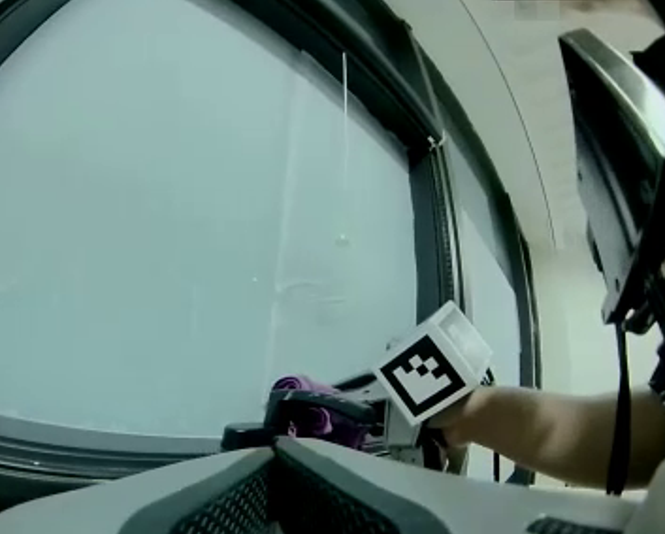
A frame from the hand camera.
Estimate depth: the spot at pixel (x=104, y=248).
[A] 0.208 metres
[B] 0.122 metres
[A] 0.208 metres
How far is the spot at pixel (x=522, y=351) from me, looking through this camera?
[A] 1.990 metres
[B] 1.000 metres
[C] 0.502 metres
[A] 1.990 metres
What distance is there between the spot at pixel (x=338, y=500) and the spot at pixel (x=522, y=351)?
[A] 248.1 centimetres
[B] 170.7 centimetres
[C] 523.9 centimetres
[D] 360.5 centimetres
[A] 248.1 centimetres
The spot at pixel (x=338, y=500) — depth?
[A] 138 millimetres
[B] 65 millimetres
[B] 65 millimetres
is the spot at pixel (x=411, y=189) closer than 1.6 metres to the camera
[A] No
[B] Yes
[B] Yes
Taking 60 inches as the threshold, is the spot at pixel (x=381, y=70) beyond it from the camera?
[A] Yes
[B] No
[B] No
